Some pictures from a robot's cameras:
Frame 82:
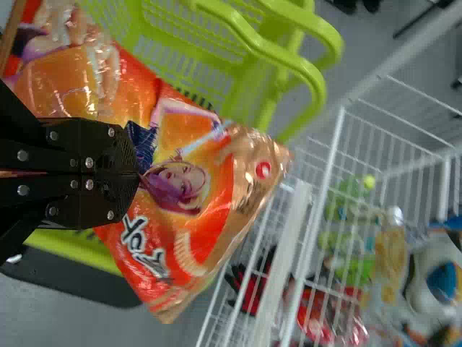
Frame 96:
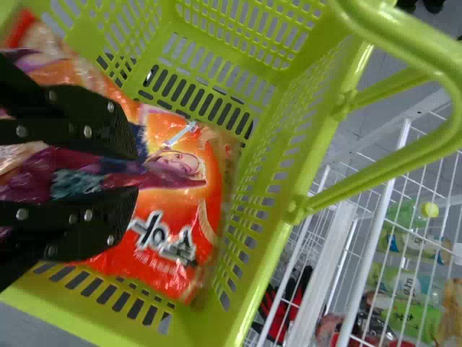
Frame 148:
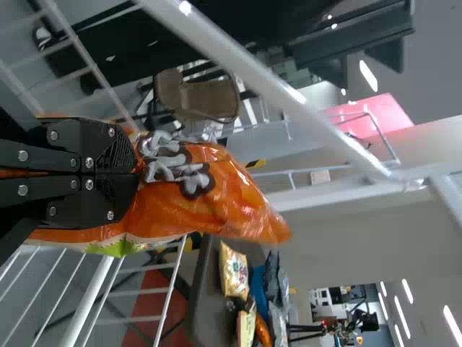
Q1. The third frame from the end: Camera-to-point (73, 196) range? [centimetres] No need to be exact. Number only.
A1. 12

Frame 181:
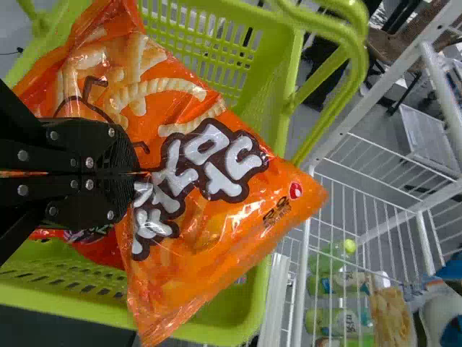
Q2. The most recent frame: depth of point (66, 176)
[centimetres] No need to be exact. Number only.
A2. 12

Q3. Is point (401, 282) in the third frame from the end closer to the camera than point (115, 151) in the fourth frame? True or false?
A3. false

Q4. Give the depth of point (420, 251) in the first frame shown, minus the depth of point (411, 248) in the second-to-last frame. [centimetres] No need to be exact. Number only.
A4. -124

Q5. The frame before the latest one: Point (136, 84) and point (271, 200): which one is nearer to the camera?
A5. point (271, 200)

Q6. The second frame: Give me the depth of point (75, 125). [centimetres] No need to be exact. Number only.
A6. 12

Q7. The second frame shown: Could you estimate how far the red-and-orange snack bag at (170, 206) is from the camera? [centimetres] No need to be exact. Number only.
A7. 23

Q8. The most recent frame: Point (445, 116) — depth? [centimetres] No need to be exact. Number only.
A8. 27

